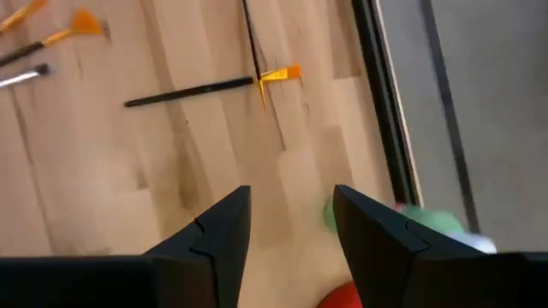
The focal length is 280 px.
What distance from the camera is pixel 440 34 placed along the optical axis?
1493mm

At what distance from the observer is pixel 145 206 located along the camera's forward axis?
0.265m

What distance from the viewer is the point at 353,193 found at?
0.322ft

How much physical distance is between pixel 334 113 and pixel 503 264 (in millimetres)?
297

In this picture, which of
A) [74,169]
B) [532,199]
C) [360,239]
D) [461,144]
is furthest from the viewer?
[532,199]

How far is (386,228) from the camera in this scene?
0.072 m

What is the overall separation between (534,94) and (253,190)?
2164 mm

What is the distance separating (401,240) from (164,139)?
0.819 feet

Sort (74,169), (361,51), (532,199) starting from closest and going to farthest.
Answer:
(74,169), (361,51), (532,199)

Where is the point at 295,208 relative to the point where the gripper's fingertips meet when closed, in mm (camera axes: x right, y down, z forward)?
(15, 44, 200)

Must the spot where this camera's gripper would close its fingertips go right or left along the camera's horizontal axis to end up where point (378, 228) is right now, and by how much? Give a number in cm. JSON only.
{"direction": "right", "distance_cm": 1.8}

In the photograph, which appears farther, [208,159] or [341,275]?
[341,275]

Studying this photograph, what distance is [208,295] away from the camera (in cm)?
5.5

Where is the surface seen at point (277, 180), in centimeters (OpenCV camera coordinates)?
(0.6, 3.0, 30.4)

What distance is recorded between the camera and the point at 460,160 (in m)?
1.484

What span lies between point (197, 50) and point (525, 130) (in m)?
2.083

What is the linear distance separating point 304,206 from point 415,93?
1.356 metres

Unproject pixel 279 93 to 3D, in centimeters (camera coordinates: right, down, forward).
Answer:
(0.8, -6.5, 30.9)

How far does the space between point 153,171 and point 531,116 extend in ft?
7.185

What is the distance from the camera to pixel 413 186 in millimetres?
340

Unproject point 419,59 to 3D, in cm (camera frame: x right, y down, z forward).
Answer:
(76.2, -48.2, 144.0)

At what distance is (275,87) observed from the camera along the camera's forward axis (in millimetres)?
308

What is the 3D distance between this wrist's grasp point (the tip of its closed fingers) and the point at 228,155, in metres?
0.190

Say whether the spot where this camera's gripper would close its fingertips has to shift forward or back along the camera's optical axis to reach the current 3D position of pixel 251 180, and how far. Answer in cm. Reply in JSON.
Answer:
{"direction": "forward", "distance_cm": 18.6}

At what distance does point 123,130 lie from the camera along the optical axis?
26.2 centimetres

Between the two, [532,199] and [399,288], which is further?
[532,199]

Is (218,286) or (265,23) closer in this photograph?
(218,286)
